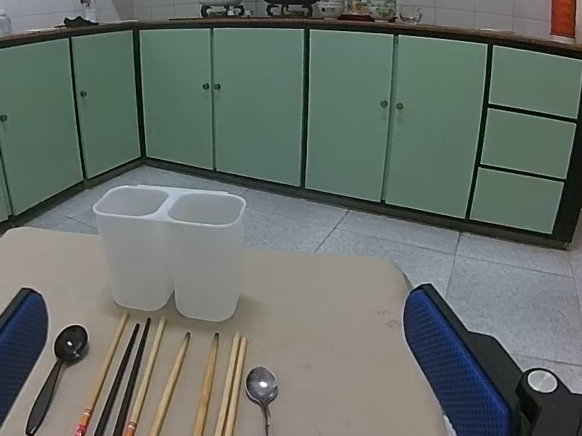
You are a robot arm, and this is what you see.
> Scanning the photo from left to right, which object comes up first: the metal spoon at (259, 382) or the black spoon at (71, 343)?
the black spoon
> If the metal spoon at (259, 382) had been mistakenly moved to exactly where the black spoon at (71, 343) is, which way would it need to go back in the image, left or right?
right
